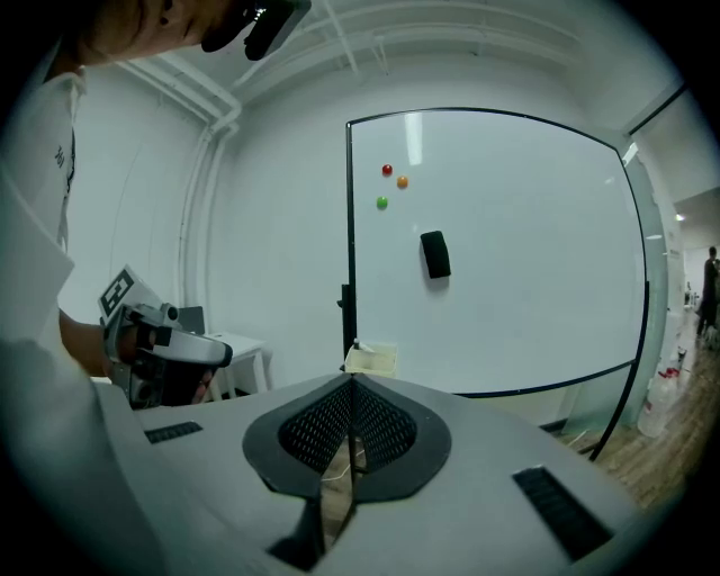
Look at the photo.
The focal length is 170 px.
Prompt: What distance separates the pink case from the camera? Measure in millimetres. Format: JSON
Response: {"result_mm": null}

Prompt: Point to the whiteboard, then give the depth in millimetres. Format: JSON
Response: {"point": [506, 246], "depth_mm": 354}

